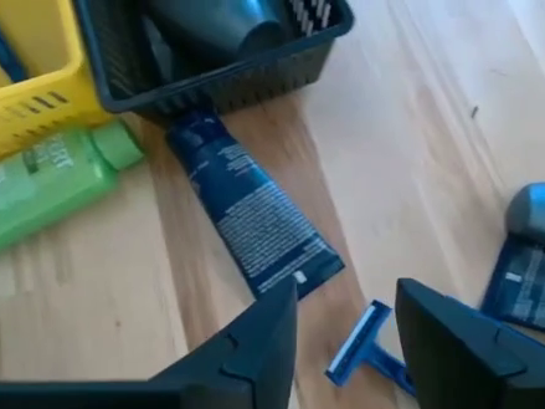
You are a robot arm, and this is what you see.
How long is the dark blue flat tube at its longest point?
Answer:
0.102 m
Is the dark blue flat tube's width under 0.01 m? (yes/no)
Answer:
No
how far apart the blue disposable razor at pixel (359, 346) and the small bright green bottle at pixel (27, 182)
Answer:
0.172 m
